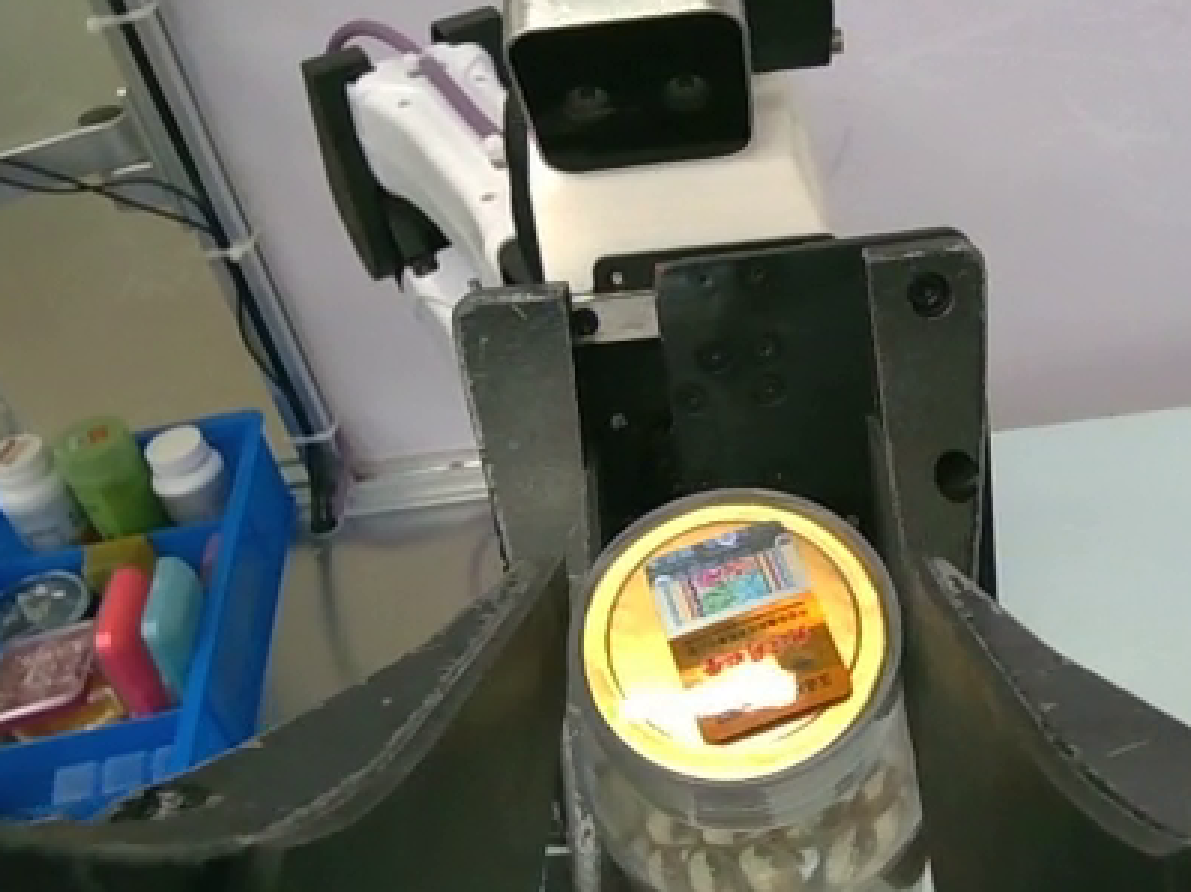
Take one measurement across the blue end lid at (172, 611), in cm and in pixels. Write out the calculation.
Real size ~ 6.2 cm
Edge pixels: (158, 669), (184, 564)
Size in the image = sqrt((184 - 158)**2 + (669 - 564)**2) = 108 px
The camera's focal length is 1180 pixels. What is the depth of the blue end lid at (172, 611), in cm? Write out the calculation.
Distance = focal length * real size / size in the image = 1180 * 6.2 / 108 = 67.7 cm
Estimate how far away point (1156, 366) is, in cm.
90.0
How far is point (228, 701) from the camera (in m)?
0.68
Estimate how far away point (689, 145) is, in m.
0.24
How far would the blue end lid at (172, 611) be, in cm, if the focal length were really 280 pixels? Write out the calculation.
Distance = focal length * real size / size in the image = 280 * 6.2 / 108 = 16.1 cm
